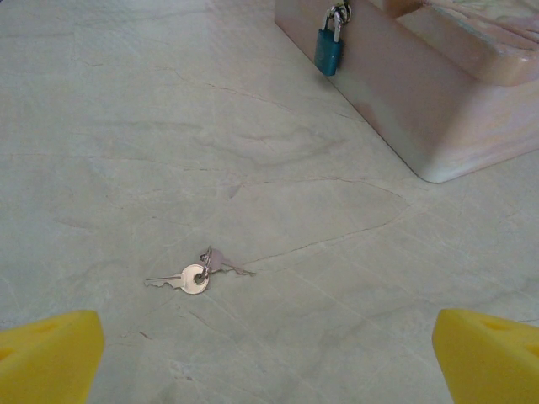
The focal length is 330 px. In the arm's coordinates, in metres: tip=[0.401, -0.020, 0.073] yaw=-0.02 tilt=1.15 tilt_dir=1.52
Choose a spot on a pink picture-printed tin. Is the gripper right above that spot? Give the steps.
Pink picture-printed tin: pixel (438, 110)
Where the gripper would land: (260, 375)
Error right in the picture ~ 0.095 m
Error up in the picture ~ 0.119 m
Picture right, in the arm's axes = (cos(yaw), sin(yaw)) = (cos(-0.02), sin(-0.02)) = (1.000, -0.020)
Picture up, in the arm's axes = (-sin(yaw), cos(yaw)) = (0.020, 1.000)
Move = error right * picture right + error up * picture up = 0.095 * (1.000, -0.020) + 0.119 * (0.020, 1.000) = (0.097, 0.117) m
Goal = tip + move = (0.401, -0.020) + (0.097, 0.117) = (0.498, 0.097) m
Distance to move = sqrt(0.097**2 + 0.117**2) = 0.152 m
Lined up (within 0.02 m)? 0.152 >= 0.02, so no
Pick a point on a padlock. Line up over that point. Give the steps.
Padlock: pixel (328, 46)
Where the gripper would land: (260, 375)
Error right in the picture ~ 0.047 m
Error up in the picture ~ 0.200 m
Picture right, in the arm's axes = (cos(yaw), sin(yaw)) = (cos(-0.02), sin(-0.02)) = (1.000, -0.020)
Picture up, in the arm's axes = (-sin(yaw), cos(yaw)) = (0.020, 1.000)
Move = error right * picture right + error up * picture up = 0.047 * (1.000, -0.020) + 0.200 * (0.020, 1.000) = (0.051, 0.199) m
Goal = tip + move = (0.401, -0.020) + (0.051, 0.199) = (0.452, 0.179) m
Distance to move = sqrt(0.051**2 + 0.199**2) = 0.205 m
Lined up before the move (within 0.02 m)? 0.205 >= 0.02, so no
